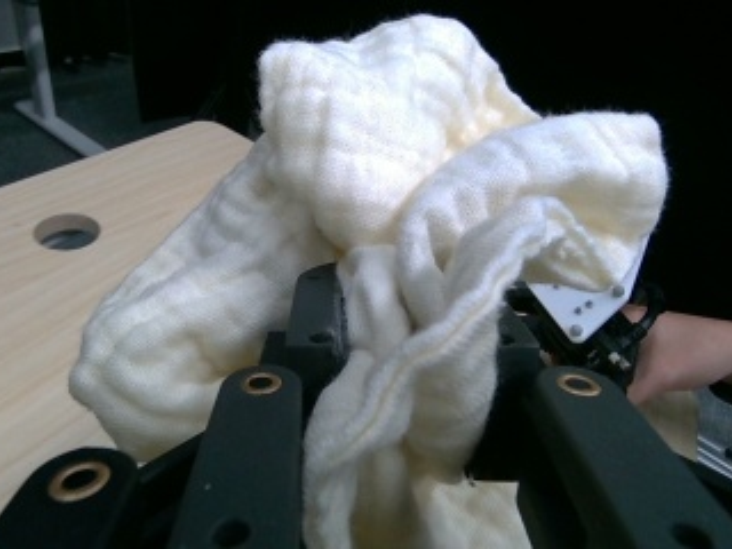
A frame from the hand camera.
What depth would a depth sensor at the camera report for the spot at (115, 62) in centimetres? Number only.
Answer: 207.9
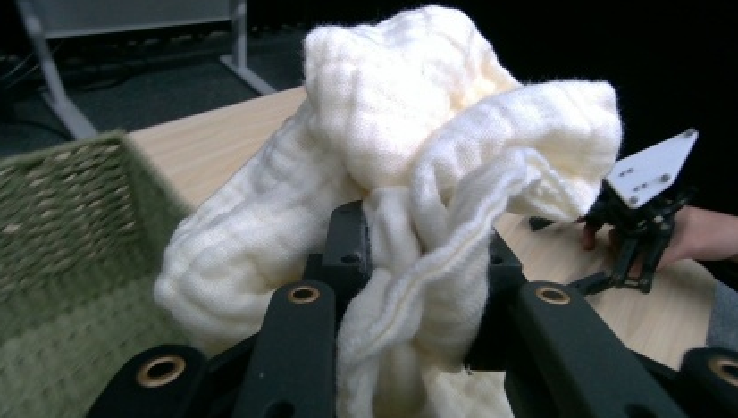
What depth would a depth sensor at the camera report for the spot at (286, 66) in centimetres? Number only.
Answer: 201.6
